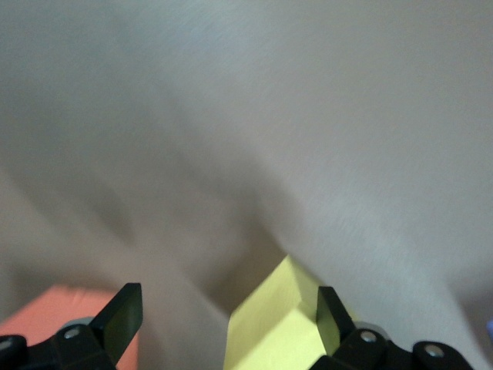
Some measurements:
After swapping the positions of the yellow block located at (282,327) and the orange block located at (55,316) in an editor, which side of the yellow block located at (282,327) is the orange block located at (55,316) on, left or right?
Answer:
right
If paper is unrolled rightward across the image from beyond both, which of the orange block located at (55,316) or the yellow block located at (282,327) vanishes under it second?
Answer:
the yellow block
